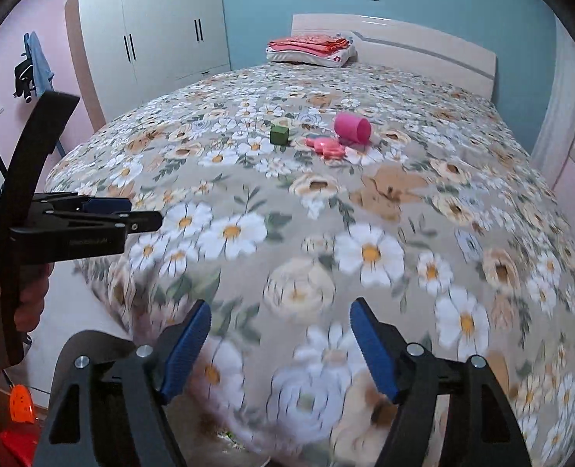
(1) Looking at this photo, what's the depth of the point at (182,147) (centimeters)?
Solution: 45.9 centimeters
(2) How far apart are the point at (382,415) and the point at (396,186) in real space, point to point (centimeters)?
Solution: 30.5 centimeters
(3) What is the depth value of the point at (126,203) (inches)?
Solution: 8.2 inches
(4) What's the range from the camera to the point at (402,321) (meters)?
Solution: 0.182 meters
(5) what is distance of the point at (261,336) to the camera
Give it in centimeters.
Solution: 18.5 centimeters
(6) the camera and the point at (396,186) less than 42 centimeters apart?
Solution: Yes
